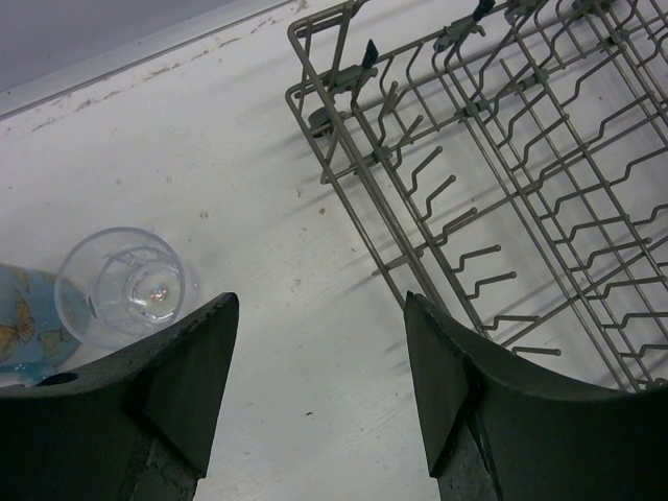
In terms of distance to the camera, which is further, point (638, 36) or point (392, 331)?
point (638, 36)

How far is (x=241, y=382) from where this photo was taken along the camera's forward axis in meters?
0.35

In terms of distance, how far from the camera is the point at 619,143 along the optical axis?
1.428 ft

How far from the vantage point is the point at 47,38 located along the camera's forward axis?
36.1 centimetres

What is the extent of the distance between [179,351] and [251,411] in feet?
0.93

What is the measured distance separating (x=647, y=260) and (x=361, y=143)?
32.2 centimetres

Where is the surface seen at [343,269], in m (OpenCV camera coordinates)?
(0.003, 0.015, 0.380)

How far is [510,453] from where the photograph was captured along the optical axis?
0.206ft

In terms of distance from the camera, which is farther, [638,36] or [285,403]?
[638,36]

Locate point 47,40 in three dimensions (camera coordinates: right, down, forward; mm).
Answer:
(-263, -192, 362)

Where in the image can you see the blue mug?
[15, 336]

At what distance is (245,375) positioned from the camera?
355mm

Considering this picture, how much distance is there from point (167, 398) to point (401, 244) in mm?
164

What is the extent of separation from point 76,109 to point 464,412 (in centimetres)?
42.6

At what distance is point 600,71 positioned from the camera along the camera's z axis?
438 mm

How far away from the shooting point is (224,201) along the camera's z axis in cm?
37.5

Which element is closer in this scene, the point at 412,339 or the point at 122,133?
the point at 412,339

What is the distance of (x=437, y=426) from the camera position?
0.10 m
